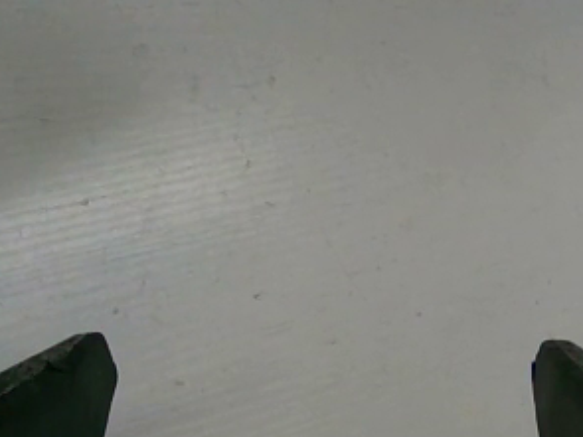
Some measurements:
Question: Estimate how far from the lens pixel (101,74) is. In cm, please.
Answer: 21.2 cm

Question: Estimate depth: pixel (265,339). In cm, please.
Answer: 26.1 cm

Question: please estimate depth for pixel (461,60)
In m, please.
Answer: 0.269 m

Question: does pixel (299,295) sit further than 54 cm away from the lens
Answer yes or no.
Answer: no

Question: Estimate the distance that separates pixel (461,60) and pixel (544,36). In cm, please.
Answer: 4.0 cm

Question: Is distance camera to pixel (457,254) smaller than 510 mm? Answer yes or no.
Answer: yes

